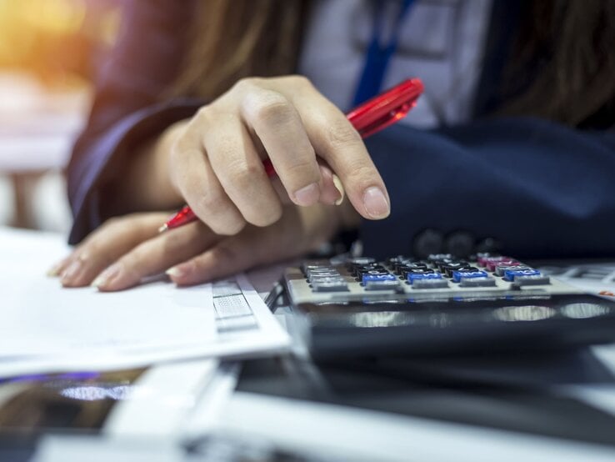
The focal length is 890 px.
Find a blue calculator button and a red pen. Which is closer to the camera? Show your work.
Blue calculator button: pixel (520, 273), depth ~ 37.9 cm
Red pen: pixel (358, 118), depth ~ 45.3 cm
Compare the depths: 37.9 < 45.3
Closer: blue calculator button
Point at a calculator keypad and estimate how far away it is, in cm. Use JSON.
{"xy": [421, 273], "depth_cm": 38.2}
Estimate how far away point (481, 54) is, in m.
0.633
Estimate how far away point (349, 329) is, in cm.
32.0
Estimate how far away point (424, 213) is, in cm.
49.5
